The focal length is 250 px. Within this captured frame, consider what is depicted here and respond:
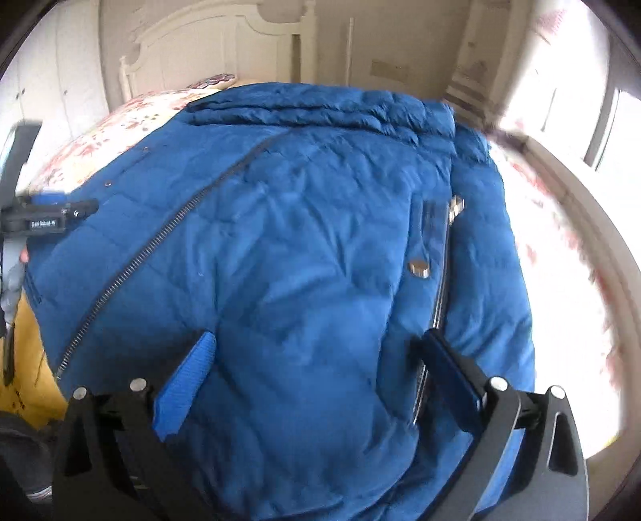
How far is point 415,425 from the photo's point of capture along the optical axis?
84 mm

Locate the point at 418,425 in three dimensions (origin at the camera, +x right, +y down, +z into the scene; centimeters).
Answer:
(4.2, 6.9, 8.4)

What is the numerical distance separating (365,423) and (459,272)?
10.6cm

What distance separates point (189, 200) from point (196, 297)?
9.1 centimetres

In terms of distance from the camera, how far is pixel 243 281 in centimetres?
11.9

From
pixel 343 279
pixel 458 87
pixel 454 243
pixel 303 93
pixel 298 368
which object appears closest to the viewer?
pixel 298 368

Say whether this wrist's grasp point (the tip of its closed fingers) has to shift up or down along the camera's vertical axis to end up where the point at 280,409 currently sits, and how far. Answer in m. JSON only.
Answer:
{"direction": "down", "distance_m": 0.021}

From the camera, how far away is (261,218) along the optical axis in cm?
15.1

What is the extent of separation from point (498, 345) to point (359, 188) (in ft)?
0.481

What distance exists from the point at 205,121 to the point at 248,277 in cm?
33.6

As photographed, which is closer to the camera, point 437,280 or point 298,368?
point 298,368

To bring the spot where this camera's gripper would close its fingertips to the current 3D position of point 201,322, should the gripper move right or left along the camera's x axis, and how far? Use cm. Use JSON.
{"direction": "left", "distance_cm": 6.0}

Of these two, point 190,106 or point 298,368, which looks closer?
point 298,368

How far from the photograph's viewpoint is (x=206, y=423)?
8.2 cm

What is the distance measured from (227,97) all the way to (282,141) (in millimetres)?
217

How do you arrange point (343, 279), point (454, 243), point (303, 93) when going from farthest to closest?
1. point (303, 93)
2. point (454, 243)
3. point (343, 279)

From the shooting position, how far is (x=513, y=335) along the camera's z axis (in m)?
0.104

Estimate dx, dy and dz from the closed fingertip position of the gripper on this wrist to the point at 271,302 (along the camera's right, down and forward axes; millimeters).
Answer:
(-24, -19, -16)

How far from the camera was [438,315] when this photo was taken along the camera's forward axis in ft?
0.393

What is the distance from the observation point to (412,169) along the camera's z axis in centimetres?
21.3

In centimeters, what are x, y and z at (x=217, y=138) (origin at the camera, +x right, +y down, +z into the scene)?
(-13.1, -15.8, 26.3)

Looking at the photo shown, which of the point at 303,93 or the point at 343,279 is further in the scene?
the point at 303,93

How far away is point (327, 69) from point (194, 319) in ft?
4.137

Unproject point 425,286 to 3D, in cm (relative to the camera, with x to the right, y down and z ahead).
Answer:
(5.7, 1.3, 12.8)

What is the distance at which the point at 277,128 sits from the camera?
11.06 inches

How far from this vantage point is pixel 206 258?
0.422 ft

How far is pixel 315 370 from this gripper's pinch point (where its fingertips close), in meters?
0.034
